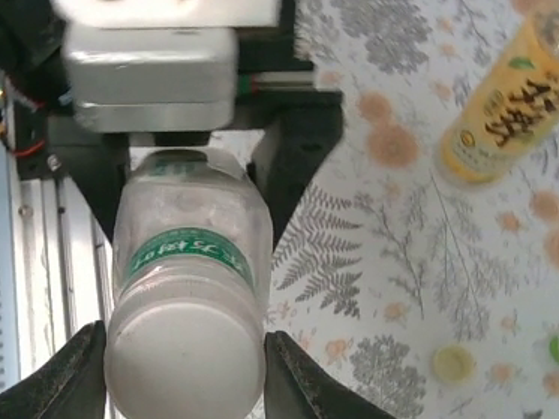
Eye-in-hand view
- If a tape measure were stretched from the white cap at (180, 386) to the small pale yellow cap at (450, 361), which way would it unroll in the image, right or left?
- right
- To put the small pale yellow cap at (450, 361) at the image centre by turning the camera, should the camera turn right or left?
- right
